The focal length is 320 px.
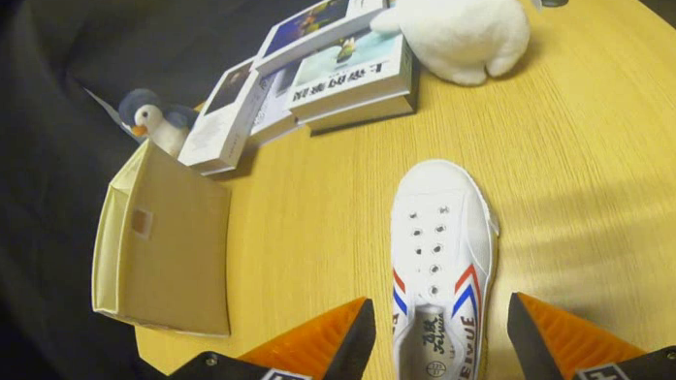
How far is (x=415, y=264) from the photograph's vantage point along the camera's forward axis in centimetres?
22.0

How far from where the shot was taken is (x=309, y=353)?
0.10 meters

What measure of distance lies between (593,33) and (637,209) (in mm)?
276

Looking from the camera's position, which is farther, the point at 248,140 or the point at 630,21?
the point at 248,140

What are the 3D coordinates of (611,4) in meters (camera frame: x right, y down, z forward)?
(0.359, -0.316, 0.250)

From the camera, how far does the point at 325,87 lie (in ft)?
1.21

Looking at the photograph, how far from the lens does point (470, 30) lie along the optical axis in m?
0.26

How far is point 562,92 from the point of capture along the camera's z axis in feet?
0.83

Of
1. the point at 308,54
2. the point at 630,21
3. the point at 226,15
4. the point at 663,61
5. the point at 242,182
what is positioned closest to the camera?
the point at 663,61

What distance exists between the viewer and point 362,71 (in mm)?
344

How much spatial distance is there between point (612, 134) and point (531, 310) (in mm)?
228

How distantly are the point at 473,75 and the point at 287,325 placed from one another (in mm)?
396

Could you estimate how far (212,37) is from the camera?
2.403ft

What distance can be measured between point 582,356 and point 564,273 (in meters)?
0.16

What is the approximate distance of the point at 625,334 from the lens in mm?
140

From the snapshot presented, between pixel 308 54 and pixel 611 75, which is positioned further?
pixel 308 54

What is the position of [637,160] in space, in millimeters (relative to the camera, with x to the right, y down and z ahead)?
(251, -28, 182)

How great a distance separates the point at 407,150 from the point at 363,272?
0.517 ft

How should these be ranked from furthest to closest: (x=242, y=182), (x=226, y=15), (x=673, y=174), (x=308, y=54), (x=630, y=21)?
(x=226, y=15), (x=242, y=182), (x=308, y=54), (x=630, y=21), (x=673, y=174)

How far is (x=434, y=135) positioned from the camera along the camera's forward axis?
32.9cm

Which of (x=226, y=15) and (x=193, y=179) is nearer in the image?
(x=193, y=179)

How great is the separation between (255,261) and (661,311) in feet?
1.48

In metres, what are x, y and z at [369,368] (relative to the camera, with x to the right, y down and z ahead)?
(0.014, 0.195, 0.261)
